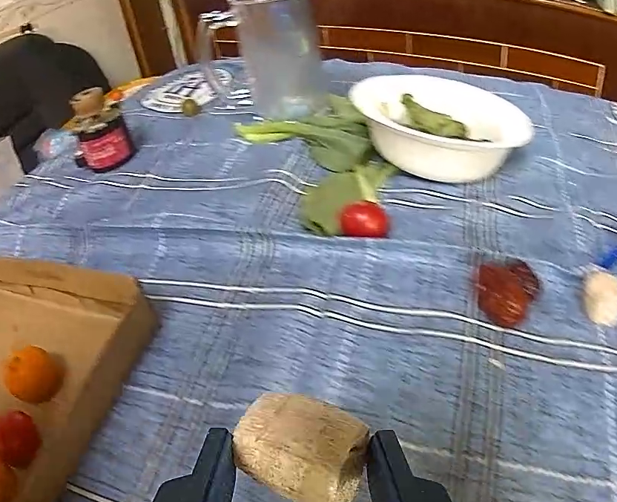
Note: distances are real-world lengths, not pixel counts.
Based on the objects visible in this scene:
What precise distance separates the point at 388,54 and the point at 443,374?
0.845 m

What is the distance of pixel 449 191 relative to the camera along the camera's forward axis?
0.354 m

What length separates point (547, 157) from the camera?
386mm

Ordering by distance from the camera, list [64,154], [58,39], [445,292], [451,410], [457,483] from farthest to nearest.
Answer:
[58,39] → [64,154] → [445,292] → [451,410] → [457,483]

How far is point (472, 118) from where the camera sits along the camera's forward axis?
391mm

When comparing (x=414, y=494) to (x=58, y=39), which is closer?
(x=414, y=494)

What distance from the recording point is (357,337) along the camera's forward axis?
257 mm

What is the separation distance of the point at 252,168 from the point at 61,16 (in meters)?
1.405

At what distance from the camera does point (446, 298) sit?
27.2 centimetres

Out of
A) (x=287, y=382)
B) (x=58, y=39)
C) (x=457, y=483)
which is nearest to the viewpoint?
(x=457, y=483)

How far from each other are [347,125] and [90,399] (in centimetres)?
32.7

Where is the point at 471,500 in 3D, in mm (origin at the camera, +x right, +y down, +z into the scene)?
(77, 113, 178)

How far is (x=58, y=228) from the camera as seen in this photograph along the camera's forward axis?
36.1 cm

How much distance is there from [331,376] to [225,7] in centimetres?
111.9

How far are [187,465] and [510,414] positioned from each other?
0.557 feet

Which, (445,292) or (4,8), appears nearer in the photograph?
(445,292)

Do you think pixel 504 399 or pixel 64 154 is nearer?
pixel 504 399

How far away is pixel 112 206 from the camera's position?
0.398 meters

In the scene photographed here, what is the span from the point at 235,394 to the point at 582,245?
10.35 inches

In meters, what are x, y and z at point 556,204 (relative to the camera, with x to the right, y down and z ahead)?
(0.202, -0.044, 0.333)

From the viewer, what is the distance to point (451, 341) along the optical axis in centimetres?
24.7

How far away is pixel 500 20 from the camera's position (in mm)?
754

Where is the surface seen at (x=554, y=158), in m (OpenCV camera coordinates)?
(0.232, -0.095, 0.384)
